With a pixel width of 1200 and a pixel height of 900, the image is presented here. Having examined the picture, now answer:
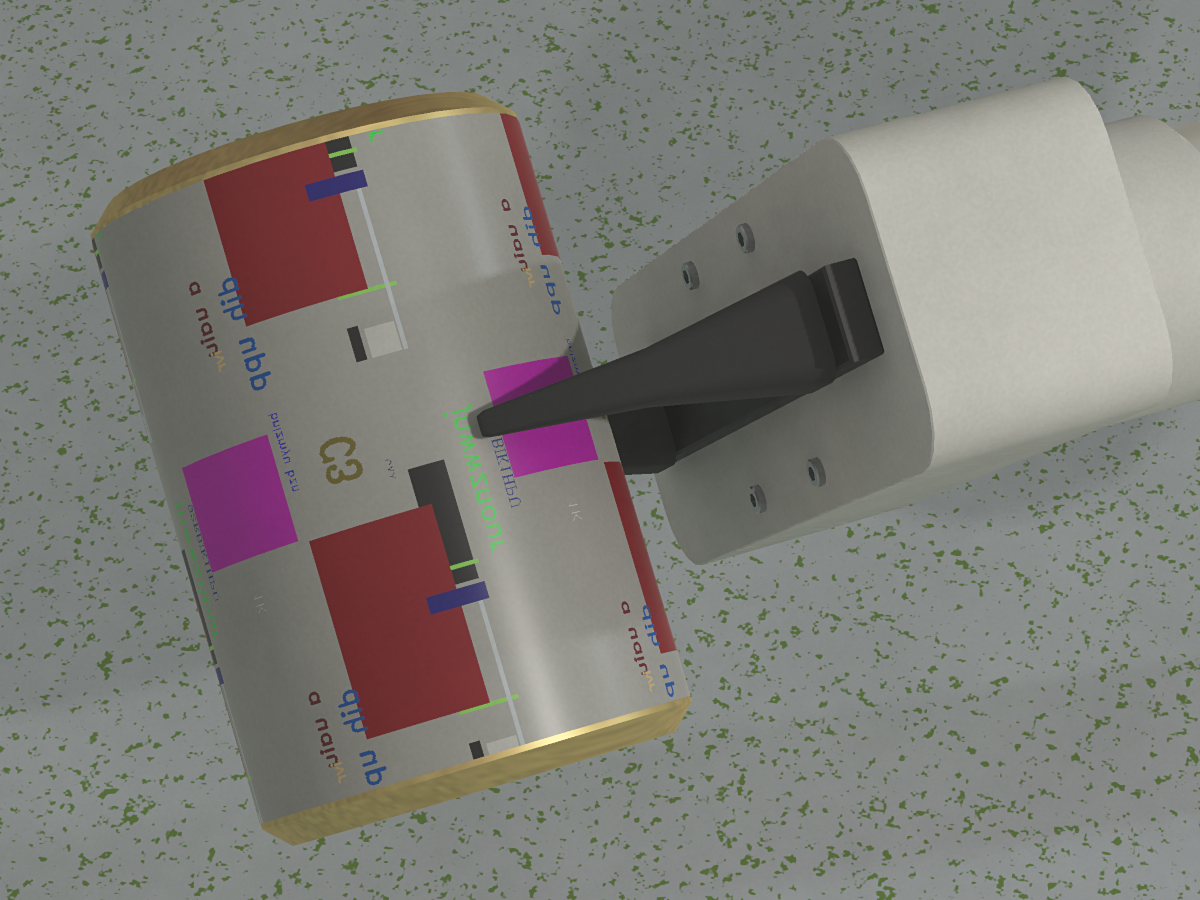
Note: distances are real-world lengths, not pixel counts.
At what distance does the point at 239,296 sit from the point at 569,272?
0.455m

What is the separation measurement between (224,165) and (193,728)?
369 mm

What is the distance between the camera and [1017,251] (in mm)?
615

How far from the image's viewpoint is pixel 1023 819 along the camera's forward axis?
3.104 ft

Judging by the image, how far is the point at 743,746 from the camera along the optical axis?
0.966 metres

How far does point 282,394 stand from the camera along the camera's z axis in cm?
62.8

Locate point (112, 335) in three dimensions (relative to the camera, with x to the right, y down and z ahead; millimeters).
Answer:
(-132, -31, 1076)

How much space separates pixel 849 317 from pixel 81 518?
44.7 cm

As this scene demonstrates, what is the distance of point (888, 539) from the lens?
100.9 cm

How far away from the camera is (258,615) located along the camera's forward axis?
63.4 centimetres

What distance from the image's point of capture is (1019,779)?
0.955m

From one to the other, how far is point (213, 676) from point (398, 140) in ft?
1.241

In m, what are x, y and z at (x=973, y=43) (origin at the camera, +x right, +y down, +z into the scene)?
(0.107, -0.116, 1.137)

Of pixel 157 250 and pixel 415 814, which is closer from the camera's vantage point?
pixel 157 250

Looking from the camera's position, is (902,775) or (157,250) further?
(902,775)

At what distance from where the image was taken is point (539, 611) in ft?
2.061

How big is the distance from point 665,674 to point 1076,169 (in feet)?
0.345

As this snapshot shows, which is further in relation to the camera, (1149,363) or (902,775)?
(902,775)

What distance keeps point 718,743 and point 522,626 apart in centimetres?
34.6

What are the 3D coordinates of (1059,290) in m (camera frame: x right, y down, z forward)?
(0.071, -0.025, 0.616)

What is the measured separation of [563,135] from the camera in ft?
3.675
